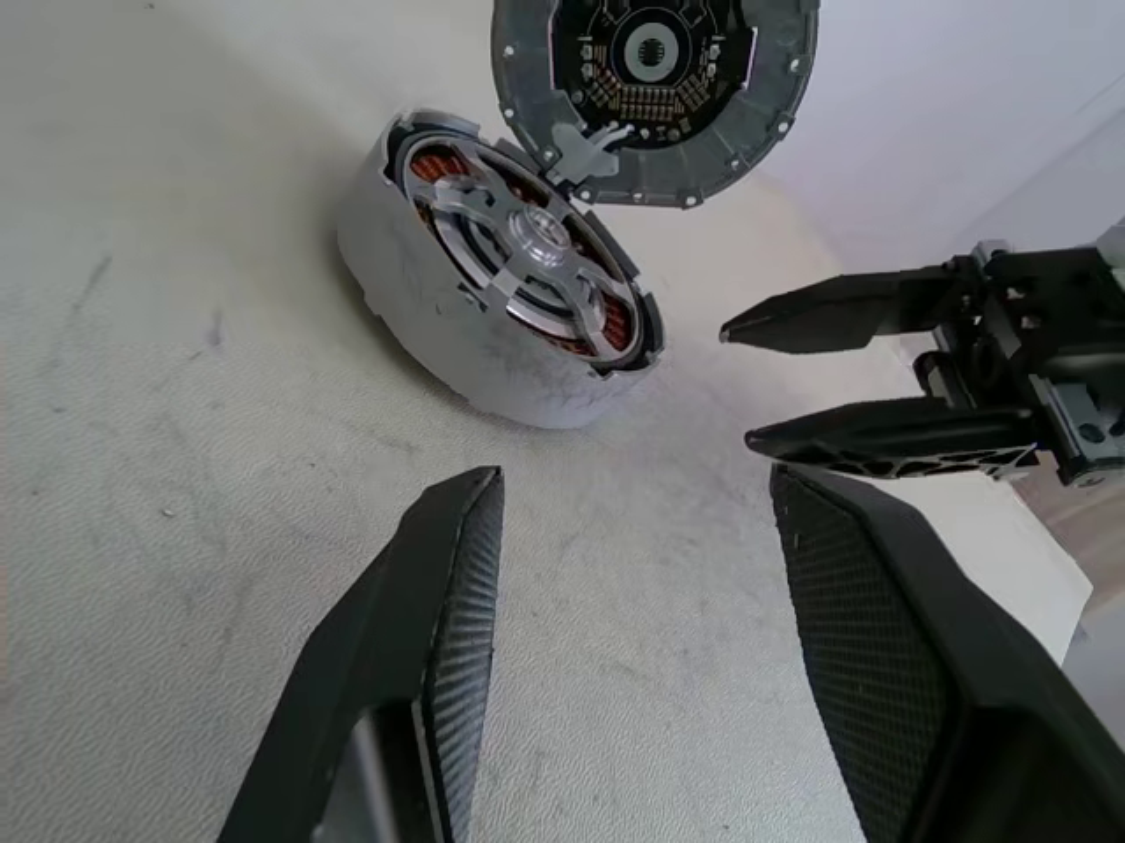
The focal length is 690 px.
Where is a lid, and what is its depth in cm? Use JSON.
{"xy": [642, 100], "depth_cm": 18.8}
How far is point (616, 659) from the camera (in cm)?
15.6
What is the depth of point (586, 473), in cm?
19.0
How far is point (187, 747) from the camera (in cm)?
9.1
